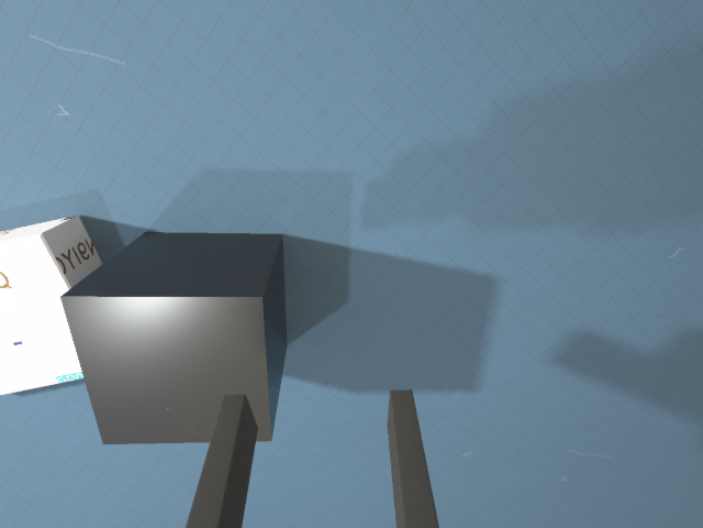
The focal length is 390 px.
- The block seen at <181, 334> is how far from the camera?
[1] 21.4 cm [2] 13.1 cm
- [2] 13.1 cm
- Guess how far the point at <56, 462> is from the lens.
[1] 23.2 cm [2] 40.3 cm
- [1] 23.2 cm
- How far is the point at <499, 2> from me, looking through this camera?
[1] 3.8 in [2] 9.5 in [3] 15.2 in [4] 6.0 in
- [4] 6.0 in
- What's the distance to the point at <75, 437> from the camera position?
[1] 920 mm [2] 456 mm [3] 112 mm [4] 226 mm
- [4] 226 mm
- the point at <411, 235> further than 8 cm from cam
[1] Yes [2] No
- [1] Yes
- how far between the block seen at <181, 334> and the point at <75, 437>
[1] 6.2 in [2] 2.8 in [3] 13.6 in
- [1] 6.2 in
